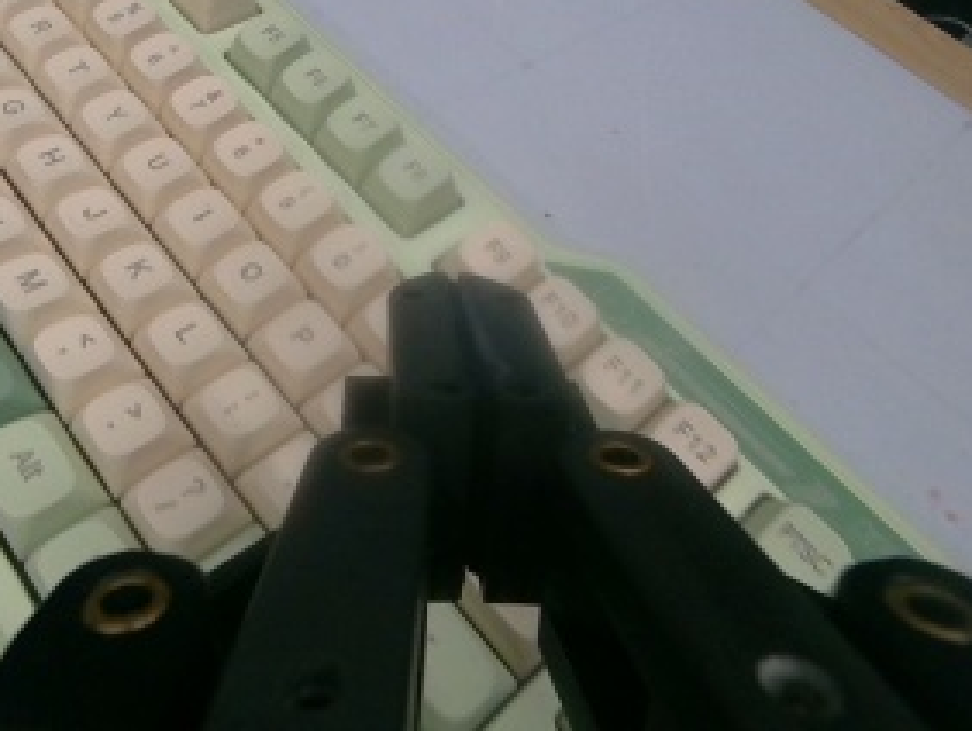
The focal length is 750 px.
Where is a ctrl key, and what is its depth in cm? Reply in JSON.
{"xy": [39, 491], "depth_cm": 13.1}
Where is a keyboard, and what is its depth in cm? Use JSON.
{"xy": [94, 194], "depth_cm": 16.6}
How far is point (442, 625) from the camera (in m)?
0.12
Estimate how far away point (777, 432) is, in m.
0.16
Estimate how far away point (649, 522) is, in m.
0.06
